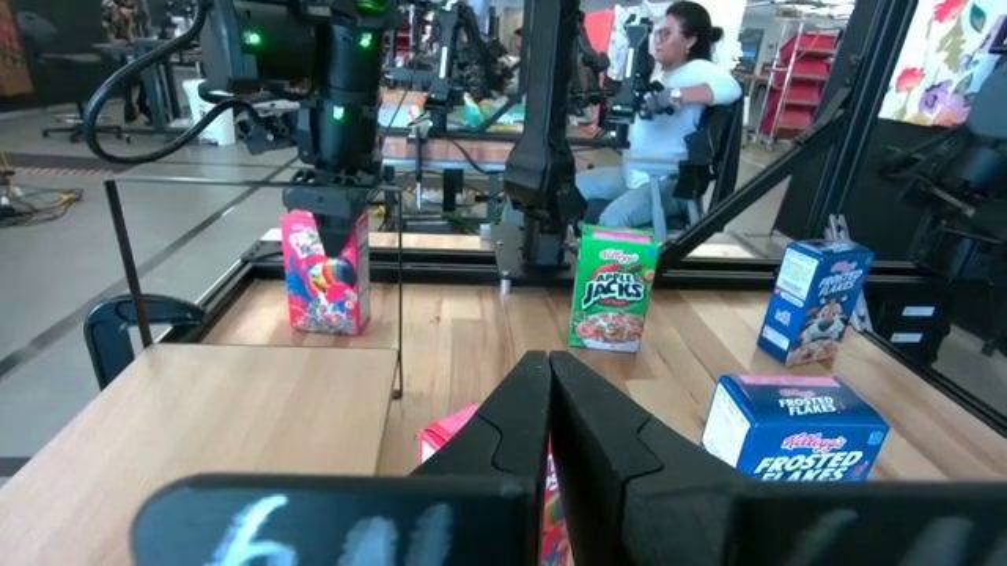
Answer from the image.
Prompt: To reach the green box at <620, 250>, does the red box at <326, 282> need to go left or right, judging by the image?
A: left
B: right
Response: B

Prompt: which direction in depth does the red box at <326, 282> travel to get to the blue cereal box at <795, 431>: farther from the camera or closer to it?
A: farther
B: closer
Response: B

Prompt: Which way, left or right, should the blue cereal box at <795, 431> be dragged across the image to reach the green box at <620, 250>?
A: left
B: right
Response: A

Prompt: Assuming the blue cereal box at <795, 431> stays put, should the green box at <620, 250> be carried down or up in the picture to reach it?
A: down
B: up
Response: A

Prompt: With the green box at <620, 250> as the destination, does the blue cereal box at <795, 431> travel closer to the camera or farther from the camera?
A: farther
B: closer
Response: A

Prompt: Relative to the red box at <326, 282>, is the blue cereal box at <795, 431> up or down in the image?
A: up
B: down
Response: B

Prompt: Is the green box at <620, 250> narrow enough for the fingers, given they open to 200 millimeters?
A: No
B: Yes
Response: B

